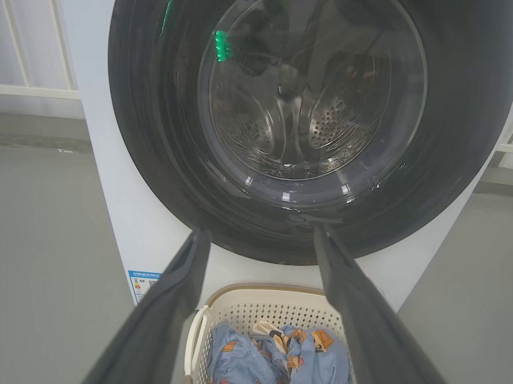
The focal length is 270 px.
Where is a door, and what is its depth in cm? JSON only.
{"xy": [461, 134], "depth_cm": 32.6}
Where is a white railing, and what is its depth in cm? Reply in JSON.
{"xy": [8, 88], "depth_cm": 99.0}
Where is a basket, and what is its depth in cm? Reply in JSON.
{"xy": [248, 301], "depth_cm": 50.3}
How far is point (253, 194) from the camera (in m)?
0.421
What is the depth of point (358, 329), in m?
0.070
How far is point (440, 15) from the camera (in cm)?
27.0
